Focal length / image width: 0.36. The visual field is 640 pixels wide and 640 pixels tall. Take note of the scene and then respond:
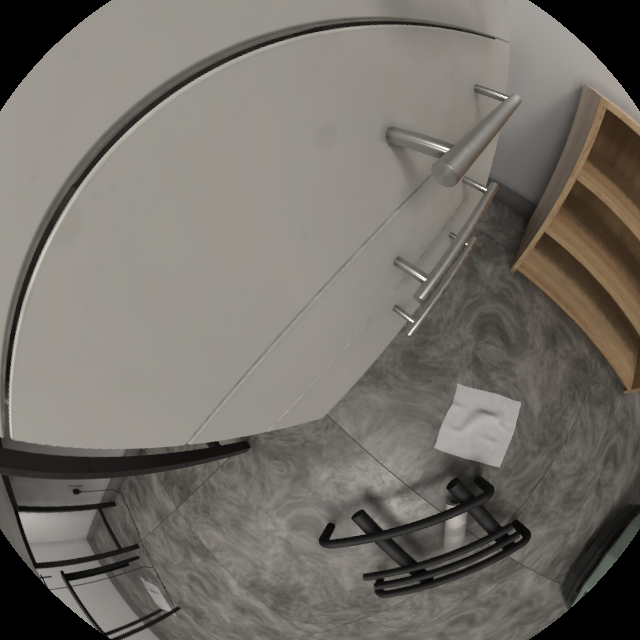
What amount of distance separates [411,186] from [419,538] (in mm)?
784

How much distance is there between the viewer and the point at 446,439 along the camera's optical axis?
0.485 metres

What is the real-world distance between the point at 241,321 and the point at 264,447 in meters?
0.654

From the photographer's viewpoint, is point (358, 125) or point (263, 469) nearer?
point (358, 125)

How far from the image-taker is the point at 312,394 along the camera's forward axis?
0.268 meters

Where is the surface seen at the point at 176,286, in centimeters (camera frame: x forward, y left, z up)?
(6.5, 4.7, 1.1)

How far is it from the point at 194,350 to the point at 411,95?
0.546 feet

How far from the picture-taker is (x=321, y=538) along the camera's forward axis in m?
0.388

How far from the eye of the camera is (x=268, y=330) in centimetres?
12.0

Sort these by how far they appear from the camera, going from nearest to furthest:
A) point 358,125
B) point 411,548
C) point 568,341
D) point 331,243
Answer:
point 358,125 → point 331,243 → point 411,548 → point 568,341

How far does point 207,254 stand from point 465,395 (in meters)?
0.653

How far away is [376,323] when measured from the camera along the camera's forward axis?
0.916ft

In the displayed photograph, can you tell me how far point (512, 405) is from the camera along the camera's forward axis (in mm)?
451

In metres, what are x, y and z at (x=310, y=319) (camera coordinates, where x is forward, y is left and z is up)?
(0.147, 0.006, 0.000)

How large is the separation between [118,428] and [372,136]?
18.2 cm

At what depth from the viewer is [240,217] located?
0.068 meters

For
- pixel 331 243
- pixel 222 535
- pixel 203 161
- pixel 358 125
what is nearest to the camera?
pixel 203 161

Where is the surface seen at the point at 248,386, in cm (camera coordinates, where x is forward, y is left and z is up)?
(14.1, 4.7, -4.3)

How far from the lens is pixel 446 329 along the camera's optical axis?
58.2 cm

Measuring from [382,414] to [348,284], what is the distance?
0.509 m

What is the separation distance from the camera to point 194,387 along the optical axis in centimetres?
10.1

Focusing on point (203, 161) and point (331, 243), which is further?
point (331, 243)

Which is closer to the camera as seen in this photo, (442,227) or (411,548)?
(442,227)
